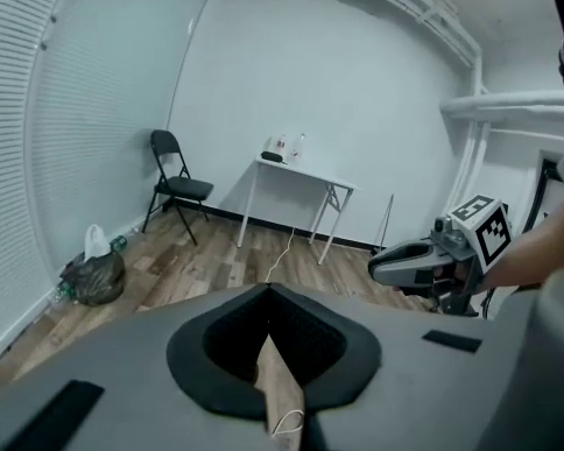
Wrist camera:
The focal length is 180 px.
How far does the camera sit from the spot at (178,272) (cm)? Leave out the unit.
102

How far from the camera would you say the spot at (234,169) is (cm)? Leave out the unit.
164

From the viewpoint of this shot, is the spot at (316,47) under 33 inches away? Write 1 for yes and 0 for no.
0

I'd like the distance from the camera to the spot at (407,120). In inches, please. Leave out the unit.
62

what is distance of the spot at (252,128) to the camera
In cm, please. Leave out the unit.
148

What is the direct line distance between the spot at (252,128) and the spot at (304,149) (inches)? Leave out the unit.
22

